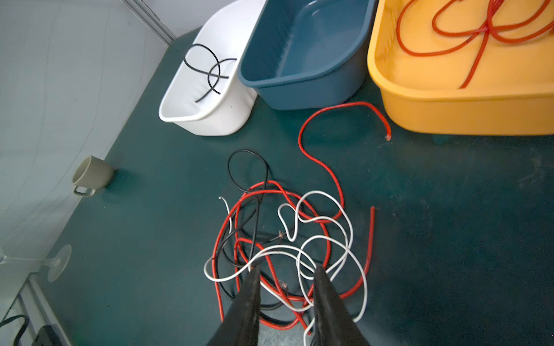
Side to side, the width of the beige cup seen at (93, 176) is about 9.3 cm.
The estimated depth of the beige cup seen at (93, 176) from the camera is 42.4 cm.
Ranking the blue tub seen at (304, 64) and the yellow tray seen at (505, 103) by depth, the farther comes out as the blue tub.
